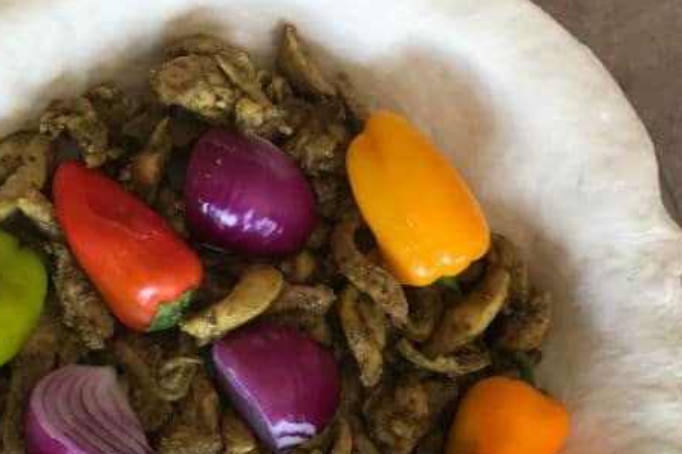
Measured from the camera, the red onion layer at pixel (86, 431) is 597 mm away.
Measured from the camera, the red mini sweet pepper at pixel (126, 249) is 601 mm away.
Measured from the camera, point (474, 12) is 632 mm away.
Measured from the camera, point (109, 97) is 641 mm away.
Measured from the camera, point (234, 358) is 611 mm away.
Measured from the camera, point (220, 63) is 630 mm away.
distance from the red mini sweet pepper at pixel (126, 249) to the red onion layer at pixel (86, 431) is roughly 62 mm
